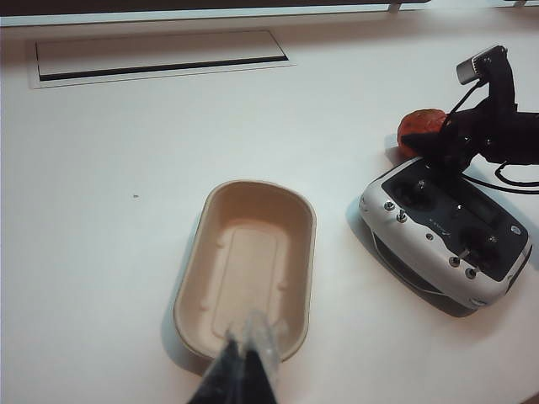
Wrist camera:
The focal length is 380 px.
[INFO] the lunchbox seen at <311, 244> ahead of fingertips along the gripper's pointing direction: 24.3 centimetres.
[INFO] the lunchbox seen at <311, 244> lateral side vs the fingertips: Right.
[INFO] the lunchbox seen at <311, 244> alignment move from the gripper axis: Right: 4.1 centimetres and down: 13.7 centimetres.
